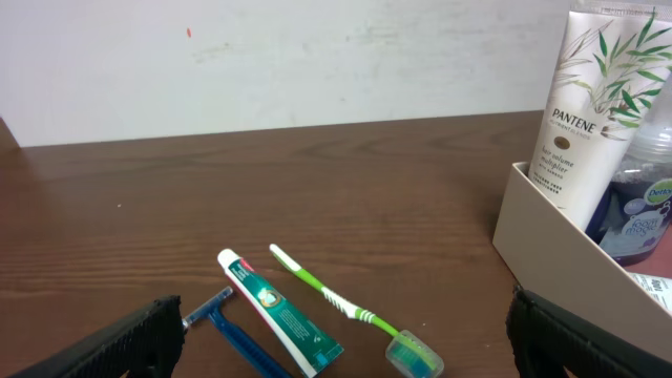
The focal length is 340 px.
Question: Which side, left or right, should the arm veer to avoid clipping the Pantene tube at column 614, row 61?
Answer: left

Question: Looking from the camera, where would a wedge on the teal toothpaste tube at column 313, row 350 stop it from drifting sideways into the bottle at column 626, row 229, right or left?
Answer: right

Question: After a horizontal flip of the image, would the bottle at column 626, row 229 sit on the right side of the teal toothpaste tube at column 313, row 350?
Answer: no

